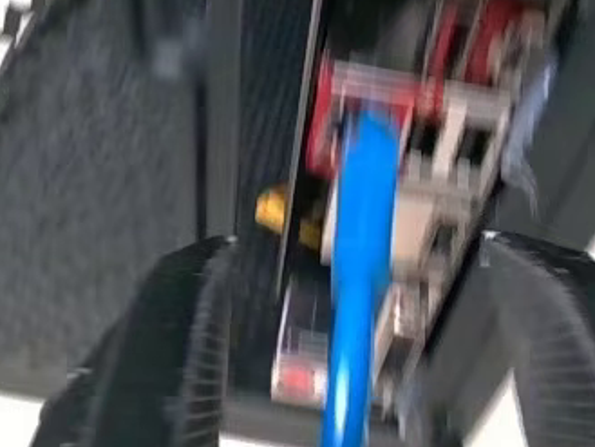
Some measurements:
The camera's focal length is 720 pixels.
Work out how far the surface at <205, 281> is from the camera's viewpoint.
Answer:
81 mm.
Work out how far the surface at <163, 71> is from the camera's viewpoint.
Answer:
128 mm.
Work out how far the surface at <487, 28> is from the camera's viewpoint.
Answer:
118 mm.
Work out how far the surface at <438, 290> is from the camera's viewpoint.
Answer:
163 mm.
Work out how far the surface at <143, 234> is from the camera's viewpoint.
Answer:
161 mm.
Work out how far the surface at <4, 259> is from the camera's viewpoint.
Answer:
174 mm.
